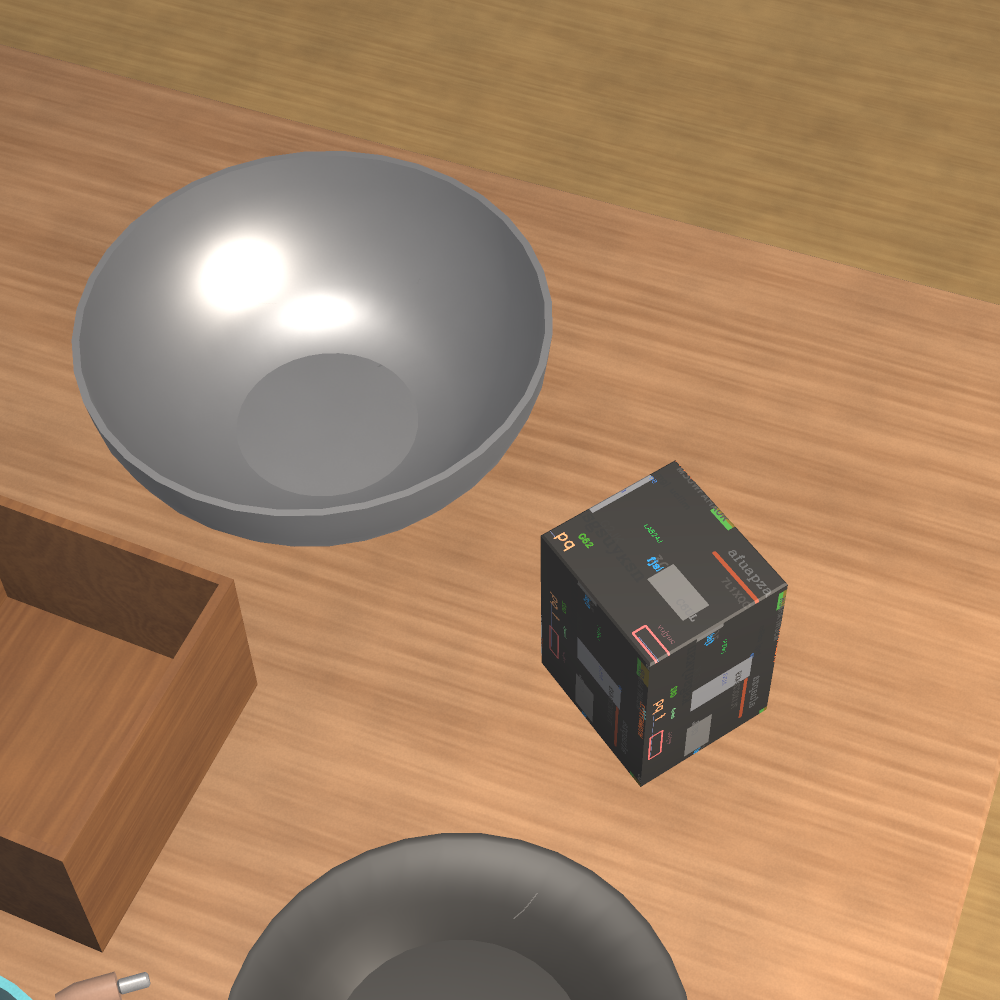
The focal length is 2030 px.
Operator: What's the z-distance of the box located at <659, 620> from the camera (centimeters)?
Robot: 69.6 centimeters
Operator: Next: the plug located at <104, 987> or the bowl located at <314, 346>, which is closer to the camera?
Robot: The plug
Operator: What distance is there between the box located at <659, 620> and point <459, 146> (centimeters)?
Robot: 124.3 centimeters
